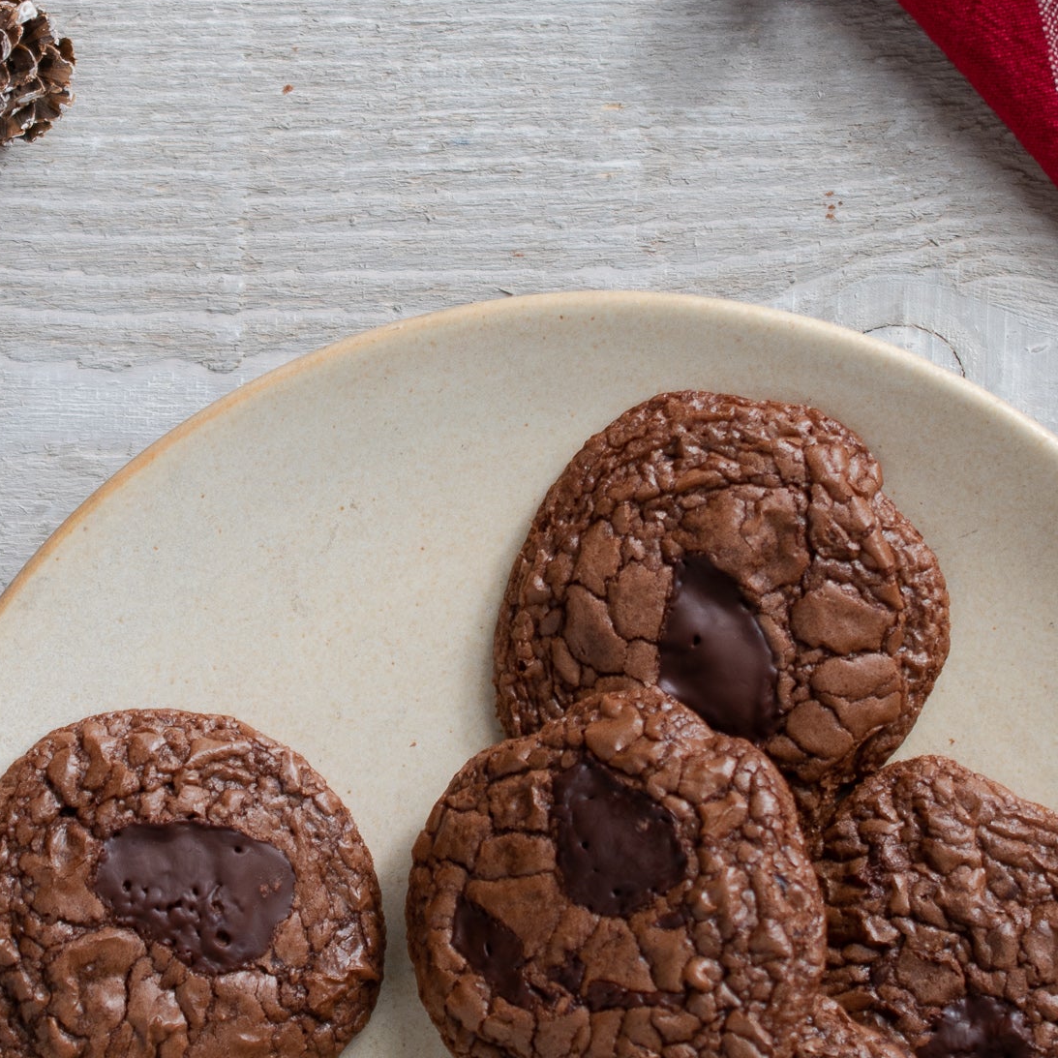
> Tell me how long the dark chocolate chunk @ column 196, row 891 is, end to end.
31 mm
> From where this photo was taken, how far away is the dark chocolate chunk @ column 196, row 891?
403 mm
